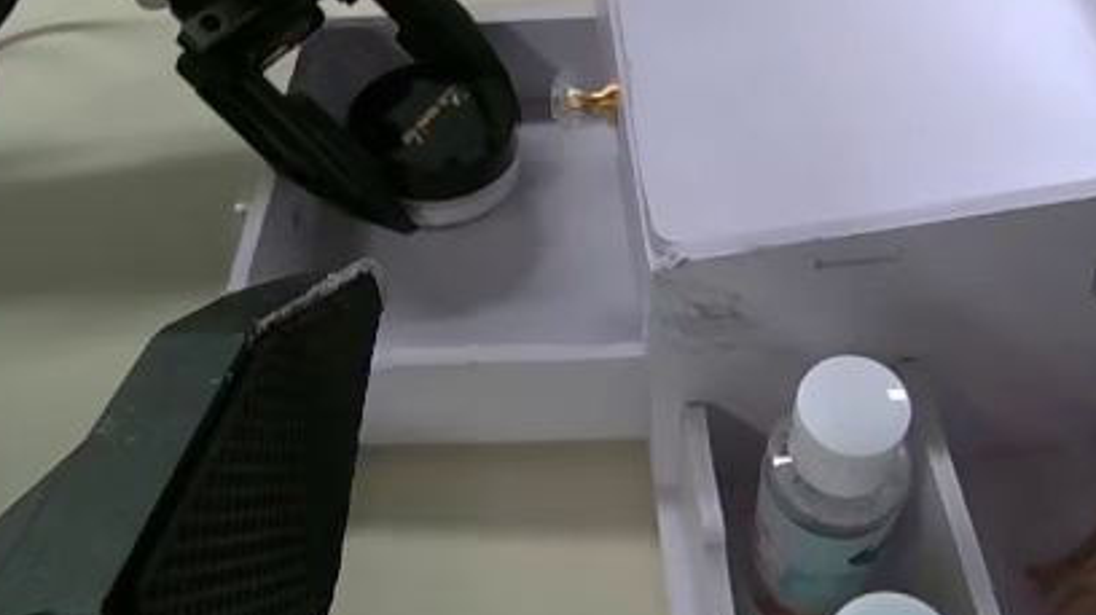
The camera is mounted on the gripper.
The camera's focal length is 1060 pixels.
Estimate the black round compact at pixel [449, 157]'s real width, not how big it looks in the image. [millimetres] No need to be exact. Tell me briefly.
Answer:
Around 40 mm across.
Can you estimate how long the black round compact at pixel [449, 157] is in millimetres? No need to be exact. Tell me briefly.
Answer:
I'd say 56 mm.
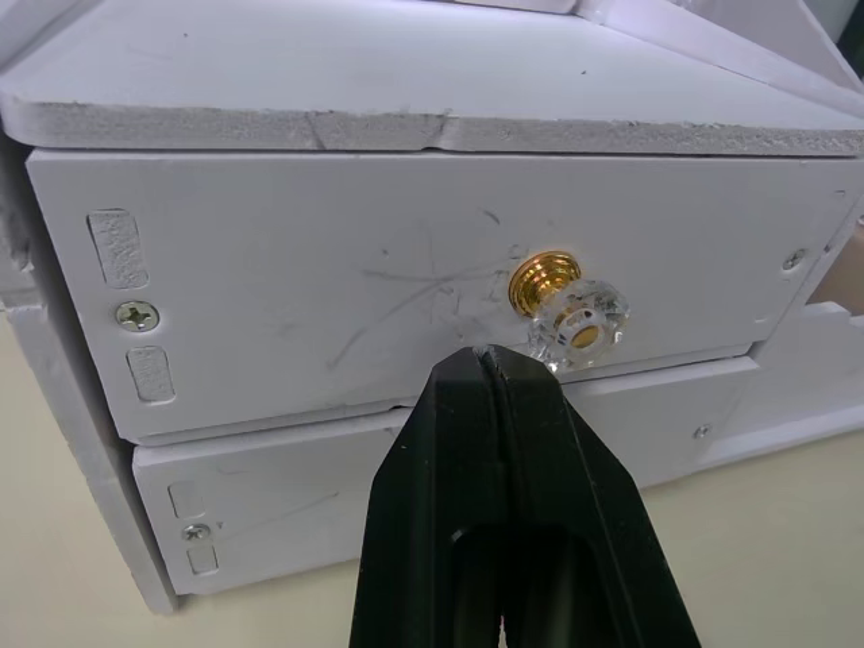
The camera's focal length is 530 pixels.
Can you estimate how long the gold knob at pixel [547, 270] is in millimetres? No need to be exact. Tell me briefly.
Answer:
I'd say 14 mm.
